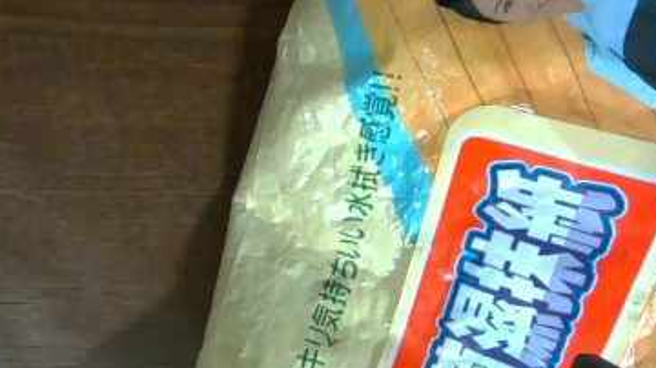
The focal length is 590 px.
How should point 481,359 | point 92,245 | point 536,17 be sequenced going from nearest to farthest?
point 536,17
point 481,359
point 92,245

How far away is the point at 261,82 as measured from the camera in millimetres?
160

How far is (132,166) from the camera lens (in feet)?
0.540

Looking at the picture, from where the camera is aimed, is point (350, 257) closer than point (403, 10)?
No

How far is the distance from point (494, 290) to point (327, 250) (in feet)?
0.139

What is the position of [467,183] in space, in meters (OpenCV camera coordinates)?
(0.031, 0.000, 0.139)

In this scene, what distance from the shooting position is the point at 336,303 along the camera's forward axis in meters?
0.157

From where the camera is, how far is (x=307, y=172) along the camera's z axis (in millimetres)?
150

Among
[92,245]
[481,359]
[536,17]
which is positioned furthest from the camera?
[92,245]

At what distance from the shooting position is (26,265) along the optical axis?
0.172 metres

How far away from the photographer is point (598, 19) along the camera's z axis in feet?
0.403

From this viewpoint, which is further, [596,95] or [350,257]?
[350,257]

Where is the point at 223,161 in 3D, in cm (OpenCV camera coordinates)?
(-3.0, -0.6, 16.6)

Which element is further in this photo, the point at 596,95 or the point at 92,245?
the point at 92,245

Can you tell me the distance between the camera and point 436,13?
0.415 feet

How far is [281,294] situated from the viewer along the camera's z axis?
0.522 ft

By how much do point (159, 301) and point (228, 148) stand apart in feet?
0.174

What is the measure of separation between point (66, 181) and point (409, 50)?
0.103m

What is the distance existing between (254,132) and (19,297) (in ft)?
0.297

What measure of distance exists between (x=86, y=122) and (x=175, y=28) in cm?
3.7

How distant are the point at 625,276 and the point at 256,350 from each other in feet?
0.296

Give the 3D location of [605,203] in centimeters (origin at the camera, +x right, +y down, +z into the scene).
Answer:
(5.8, 0.4, 13.1)

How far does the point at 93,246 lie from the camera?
17.1 centimetres
